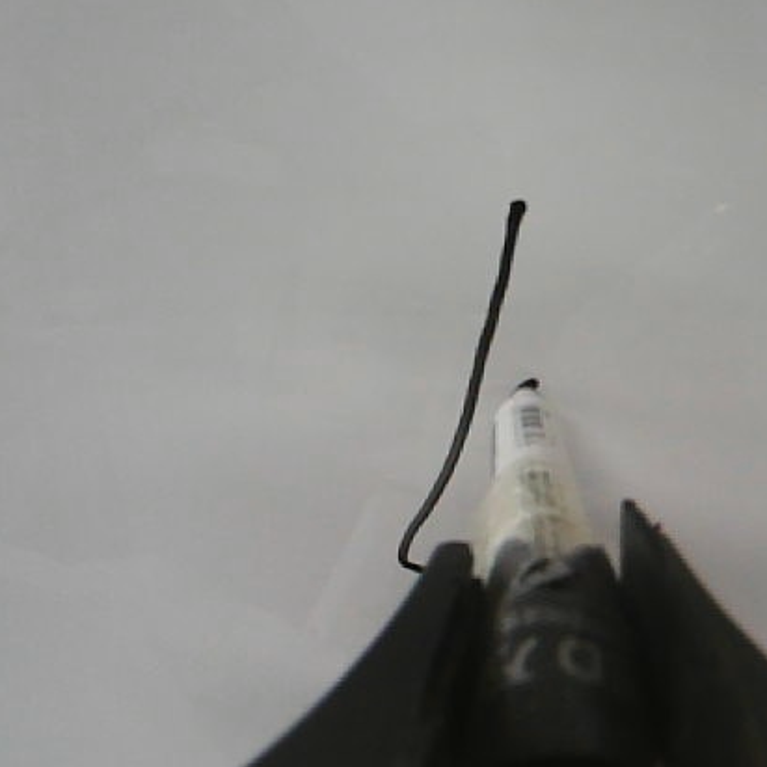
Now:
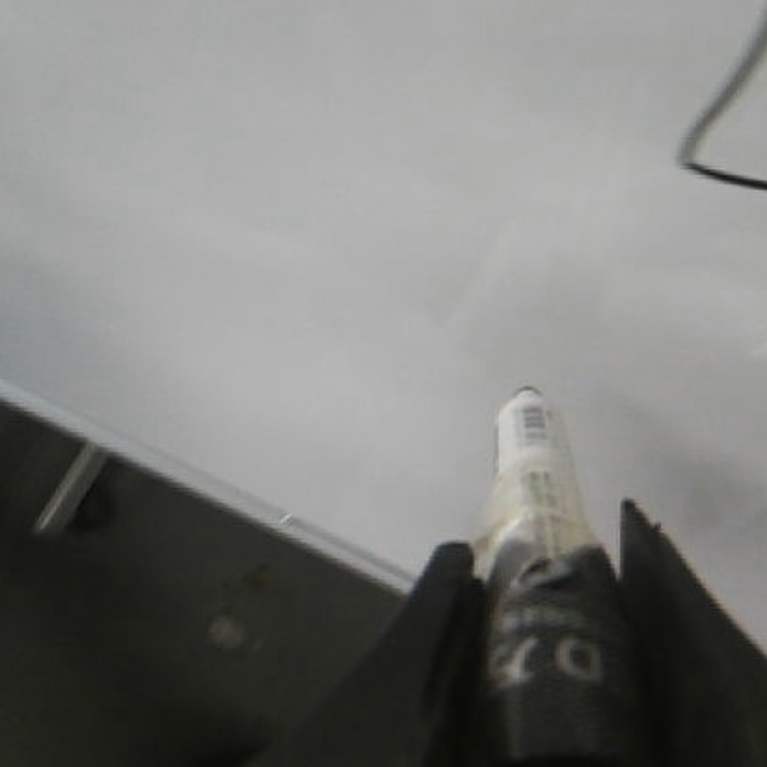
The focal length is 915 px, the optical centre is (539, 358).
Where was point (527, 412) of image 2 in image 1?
moved
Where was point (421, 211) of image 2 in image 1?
[129, 632]
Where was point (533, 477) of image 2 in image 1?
moved
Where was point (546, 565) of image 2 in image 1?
on the gripper
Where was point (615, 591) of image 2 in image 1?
on the gripper
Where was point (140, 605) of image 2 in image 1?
out of view
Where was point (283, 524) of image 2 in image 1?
out of view
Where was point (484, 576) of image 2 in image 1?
on the gripper
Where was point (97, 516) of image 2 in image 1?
out of view
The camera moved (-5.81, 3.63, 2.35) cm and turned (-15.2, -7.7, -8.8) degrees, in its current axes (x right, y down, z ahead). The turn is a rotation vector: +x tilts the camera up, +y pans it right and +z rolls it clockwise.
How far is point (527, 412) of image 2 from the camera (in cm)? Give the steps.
In image 1: it moved, so can't triangulate
Depth ≈ 16.4 cm
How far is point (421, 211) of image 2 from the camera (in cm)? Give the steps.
In image 1: (129, 632)
Lens distortion: small
With the camera's turn undone = (129, 632) rotated by (15.2, 7.7, 8.8) degrees = (264, 324)
Parallax in x = 264 - 421 = -157 px
Pixels from centre = 264 - 539 = -275 px
Depth = (focal length * move right - pixels from centre * move ahead) / parallax = (915 * (-5.81) - (-275) * 2.35) / (-157) = (-5316.15 - (-646.25)) / (-157) = -4669.9 / (-157) = 29.7 cm
